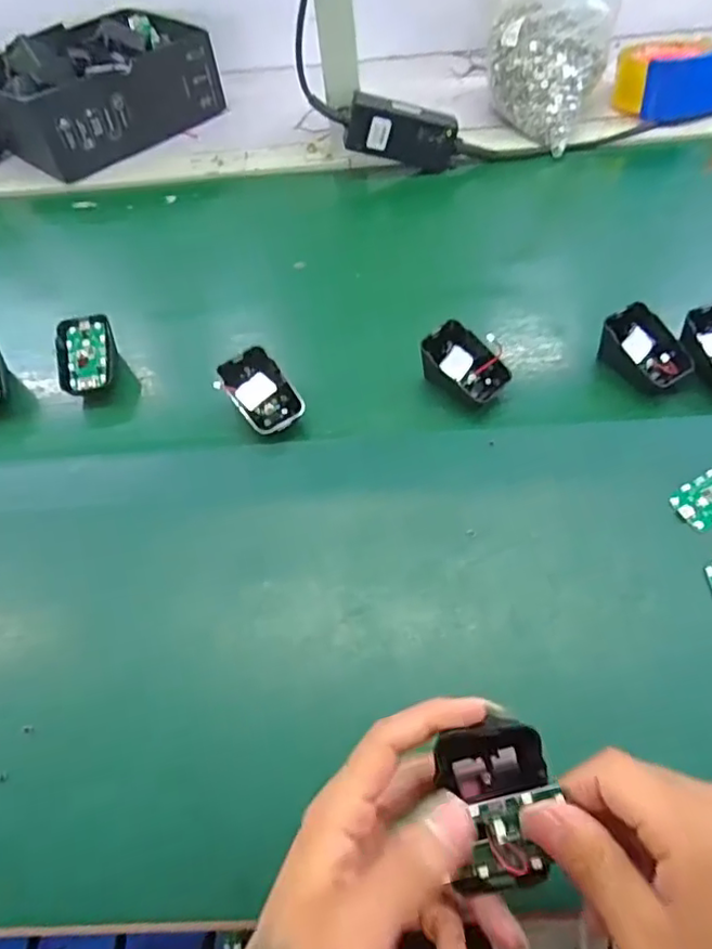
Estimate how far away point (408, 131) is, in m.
0.644
